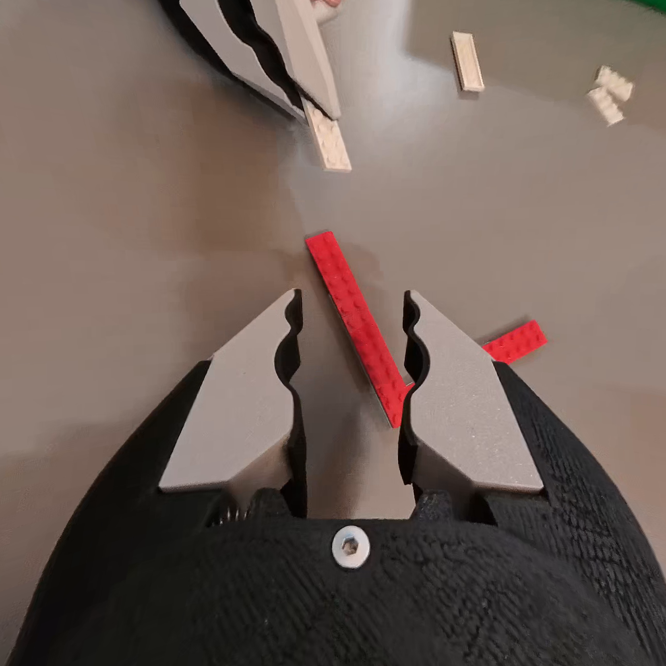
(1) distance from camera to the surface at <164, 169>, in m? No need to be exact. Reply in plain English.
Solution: The surface at <164, 169> is at a depth of 0.18 m.
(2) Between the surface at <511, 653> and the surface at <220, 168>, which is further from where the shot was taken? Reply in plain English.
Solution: Out of the surface at <220, 168> and the surface at <511, 653>, the one further from the camera is the surface at <220, 168>.
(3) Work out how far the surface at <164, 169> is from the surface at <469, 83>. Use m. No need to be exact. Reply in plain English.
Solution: The surface at <164, 169> and the surface at <469, 83> sit about 0.22 m from each other.
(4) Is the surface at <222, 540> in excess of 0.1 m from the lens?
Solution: No
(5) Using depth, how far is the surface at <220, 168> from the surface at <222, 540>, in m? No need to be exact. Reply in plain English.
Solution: Going straight from the surface at <220, 168> to the surface at <222, 540> covers 0.19 m.
